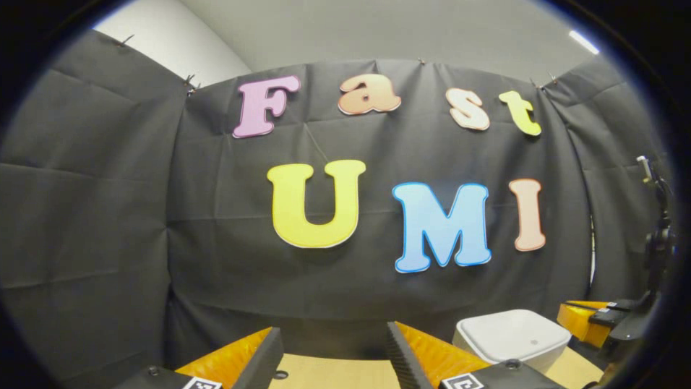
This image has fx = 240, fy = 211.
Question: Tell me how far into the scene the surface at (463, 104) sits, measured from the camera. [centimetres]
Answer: 83.7 cm

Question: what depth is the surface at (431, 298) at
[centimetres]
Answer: 73.7 cm

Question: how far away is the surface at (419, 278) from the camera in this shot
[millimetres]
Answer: 756 mm

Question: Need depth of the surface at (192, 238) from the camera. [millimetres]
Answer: 837 mm

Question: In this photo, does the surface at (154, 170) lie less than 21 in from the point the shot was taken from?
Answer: no

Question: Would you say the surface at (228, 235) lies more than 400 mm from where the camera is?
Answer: yes

